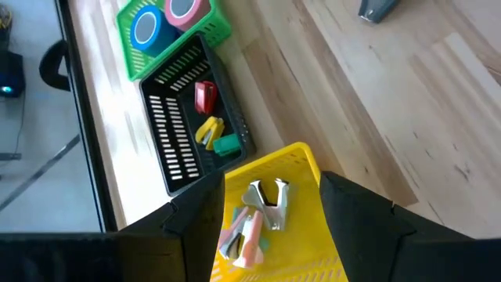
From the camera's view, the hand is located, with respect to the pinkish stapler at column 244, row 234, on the right.
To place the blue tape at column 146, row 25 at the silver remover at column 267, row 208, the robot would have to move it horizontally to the right in the image.
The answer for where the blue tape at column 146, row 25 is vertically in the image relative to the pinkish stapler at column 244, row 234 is up.
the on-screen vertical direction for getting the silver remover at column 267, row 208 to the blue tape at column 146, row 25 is up
